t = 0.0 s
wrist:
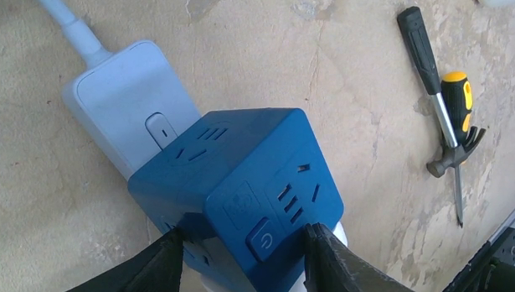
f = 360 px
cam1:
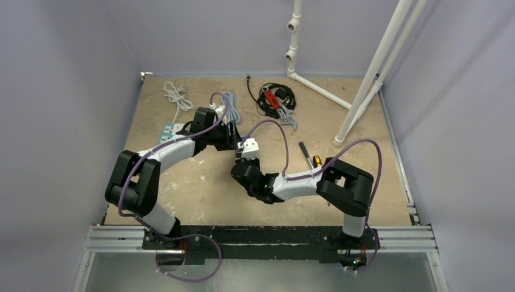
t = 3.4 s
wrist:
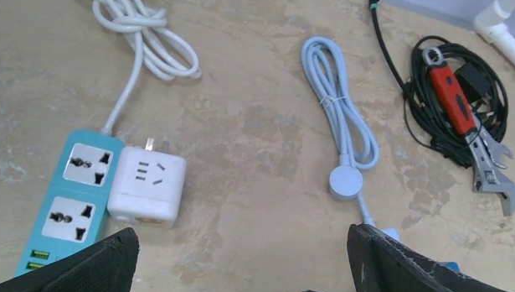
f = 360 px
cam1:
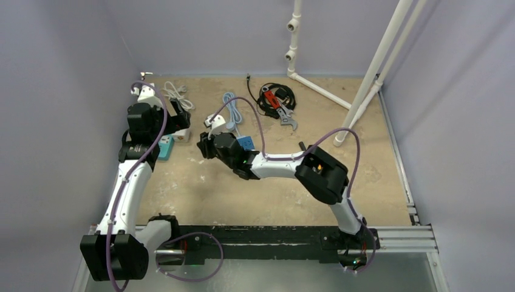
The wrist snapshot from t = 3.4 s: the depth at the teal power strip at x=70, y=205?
Looking through the camera, the teal power strip at x=70, y=205 is about 302 millimeters away.
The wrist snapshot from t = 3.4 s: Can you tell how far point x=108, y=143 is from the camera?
Looking through the camera, point x=108, y=143 is about 329 millimeters away.
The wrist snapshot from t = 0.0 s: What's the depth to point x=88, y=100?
From the lens, point x=88, y=100 is about 141 millimeters away.
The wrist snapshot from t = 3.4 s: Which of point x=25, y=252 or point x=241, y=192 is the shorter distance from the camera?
In the comparison between point x=25, y=252 and point x=241, y=192, the closer to the camera is point x=25, y=252.
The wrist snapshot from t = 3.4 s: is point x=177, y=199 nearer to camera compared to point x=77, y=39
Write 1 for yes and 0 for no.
1
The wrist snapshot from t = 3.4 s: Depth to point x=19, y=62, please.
The camera is separated from point x=19, y=62 by 364 millimeters.
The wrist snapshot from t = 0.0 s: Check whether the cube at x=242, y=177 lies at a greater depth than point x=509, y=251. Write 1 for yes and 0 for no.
0
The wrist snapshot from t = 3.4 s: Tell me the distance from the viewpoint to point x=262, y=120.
Seen from the camera, point x=262, y=120 lies at a depth of 418 millimeters.
